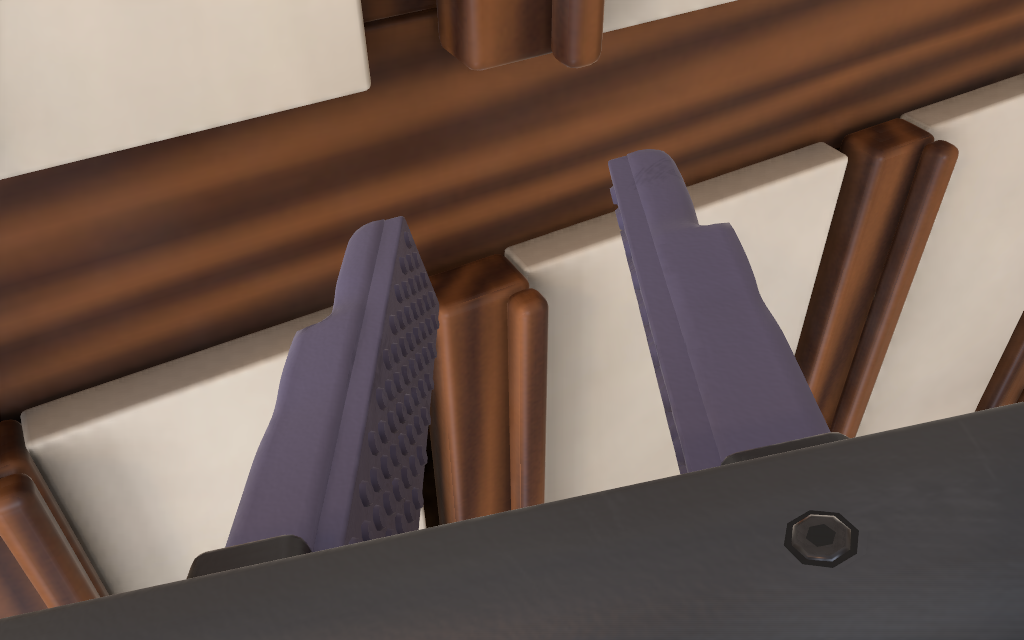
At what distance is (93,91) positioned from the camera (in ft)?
0.618

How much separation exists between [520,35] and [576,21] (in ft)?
0.053

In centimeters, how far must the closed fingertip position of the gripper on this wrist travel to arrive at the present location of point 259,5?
9.2

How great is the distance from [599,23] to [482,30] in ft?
0.100

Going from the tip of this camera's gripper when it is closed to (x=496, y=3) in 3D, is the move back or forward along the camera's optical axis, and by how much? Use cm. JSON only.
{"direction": "forward", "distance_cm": 6.7}

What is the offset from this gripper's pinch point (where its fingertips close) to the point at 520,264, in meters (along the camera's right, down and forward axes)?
(0.002, -0.004, 0.139)

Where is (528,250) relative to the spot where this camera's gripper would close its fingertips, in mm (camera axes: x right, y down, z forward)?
(4, -9, 144)

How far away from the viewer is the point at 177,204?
232 millimetres

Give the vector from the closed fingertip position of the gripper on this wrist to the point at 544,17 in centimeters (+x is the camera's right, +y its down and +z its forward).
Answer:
(0.7, -6.5, 7.6)

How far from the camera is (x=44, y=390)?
0.800ft

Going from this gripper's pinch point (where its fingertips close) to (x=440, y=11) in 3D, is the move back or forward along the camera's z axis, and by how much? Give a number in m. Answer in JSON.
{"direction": "forward", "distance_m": 0.078}

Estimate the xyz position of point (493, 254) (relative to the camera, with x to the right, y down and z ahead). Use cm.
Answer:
(-0.6, -2.3, 30.1)

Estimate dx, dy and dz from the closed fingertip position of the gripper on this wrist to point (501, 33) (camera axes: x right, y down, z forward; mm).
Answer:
(-4, -60, 72)

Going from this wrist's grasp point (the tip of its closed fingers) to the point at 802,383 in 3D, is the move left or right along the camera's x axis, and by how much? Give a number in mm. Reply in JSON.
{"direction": "right", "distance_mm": 29}

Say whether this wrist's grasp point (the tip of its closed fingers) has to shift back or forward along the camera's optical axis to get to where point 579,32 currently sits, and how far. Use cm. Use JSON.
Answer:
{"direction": "forward", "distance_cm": 7.0}

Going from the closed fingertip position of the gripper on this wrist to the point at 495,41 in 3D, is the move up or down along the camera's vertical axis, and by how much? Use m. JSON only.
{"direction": "up", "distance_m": 0.058}

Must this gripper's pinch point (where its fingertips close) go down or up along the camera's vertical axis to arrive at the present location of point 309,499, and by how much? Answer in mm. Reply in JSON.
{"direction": "down", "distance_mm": 35}

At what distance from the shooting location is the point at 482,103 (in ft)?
0.862

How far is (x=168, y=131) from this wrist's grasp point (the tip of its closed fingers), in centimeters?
10.0
